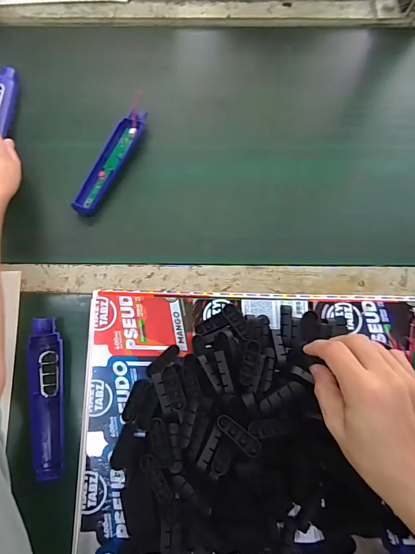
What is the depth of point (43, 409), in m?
0.40
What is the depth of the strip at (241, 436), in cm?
35.0
